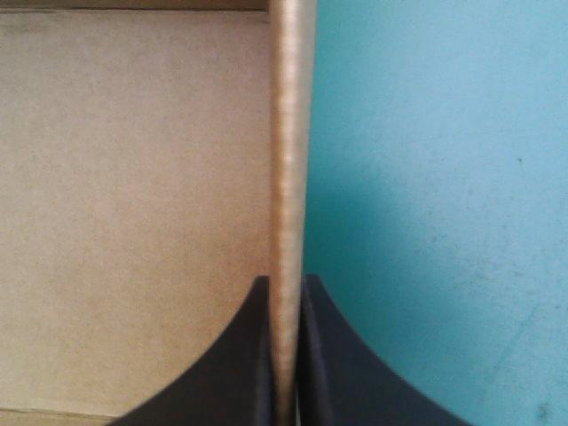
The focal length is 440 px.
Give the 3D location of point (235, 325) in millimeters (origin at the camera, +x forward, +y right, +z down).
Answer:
(91, -10, 28)

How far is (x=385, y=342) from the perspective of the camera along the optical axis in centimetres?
28.1

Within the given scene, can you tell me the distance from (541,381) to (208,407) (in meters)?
0.259

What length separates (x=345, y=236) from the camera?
0.301m

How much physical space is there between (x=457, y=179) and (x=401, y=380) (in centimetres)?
23.8

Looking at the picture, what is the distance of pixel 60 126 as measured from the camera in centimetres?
17.5

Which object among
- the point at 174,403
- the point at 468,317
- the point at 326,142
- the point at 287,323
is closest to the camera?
the point at 174,403

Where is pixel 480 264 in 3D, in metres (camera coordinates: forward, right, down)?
(0.273, 0.122, 0.045)

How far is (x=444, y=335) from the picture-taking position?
0.272 m

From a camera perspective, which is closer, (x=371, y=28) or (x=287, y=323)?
(x=287, y=323)

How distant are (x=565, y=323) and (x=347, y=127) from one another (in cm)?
17.9

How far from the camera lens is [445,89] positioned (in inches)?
11.78

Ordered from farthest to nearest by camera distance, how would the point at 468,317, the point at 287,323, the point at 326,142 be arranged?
1. the point at 326,142
2. the point at 468,317
3. the point at 287,323

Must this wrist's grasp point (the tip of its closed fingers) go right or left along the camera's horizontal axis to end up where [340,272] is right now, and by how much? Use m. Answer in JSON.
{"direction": "right", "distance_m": 0.038}

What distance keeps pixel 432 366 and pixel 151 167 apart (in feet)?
0.685

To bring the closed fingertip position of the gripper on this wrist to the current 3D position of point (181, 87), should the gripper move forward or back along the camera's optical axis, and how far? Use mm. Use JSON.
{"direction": "forward", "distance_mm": 46}

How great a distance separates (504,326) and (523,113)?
5.24 inches

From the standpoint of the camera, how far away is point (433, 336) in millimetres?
274

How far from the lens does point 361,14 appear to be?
327 mm

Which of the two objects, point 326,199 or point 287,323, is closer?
point 287,323

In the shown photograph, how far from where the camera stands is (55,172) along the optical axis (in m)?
0.178

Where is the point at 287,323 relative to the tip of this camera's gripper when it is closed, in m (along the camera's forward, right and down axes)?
(-0.031, -0.001, -0.005)

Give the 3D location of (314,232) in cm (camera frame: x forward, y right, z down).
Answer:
(30.8, 2.2, 2.8)

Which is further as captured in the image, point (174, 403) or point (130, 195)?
point (130, 195)

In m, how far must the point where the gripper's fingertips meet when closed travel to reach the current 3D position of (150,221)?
0.080

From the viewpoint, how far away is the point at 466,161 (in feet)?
0.941

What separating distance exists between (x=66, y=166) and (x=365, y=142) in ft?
0.649
